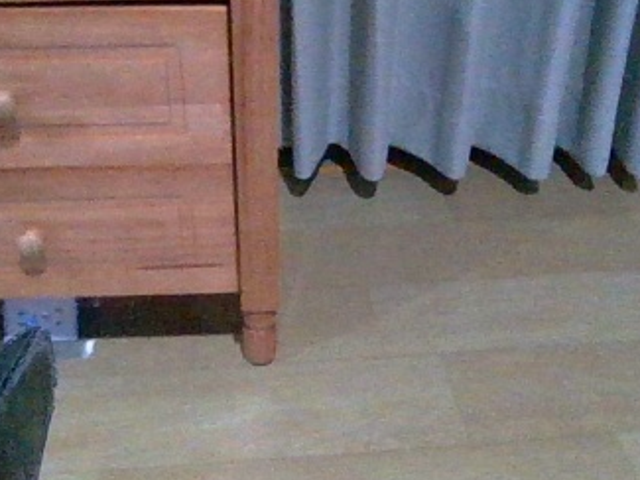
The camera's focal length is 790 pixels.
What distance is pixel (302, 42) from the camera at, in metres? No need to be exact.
About 0.95 m.

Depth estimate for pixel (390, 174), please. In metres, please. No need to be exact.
About 1.22 m.

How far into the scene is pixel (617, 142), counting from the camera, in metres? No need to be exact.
About 1.14 m.

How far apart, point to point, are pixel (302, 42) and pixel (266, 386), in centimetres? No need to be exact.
About 41 cm.

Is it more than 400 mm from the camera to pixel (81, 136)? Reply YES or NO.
YES.

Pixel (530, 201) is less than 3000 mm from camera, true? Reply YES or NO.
YES.

